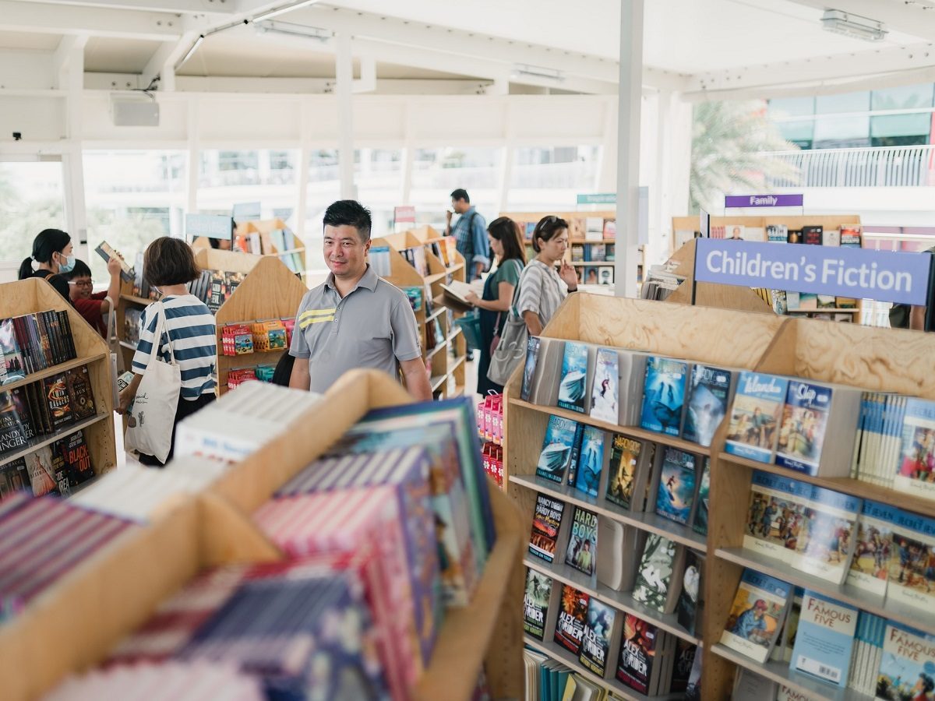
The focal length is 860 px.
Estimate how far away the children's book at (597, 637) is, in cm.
328.5
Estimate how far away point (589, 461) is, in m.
3.35
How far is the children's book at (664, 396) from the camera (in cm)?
306.6
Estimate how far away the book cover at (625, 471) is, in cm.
322.7
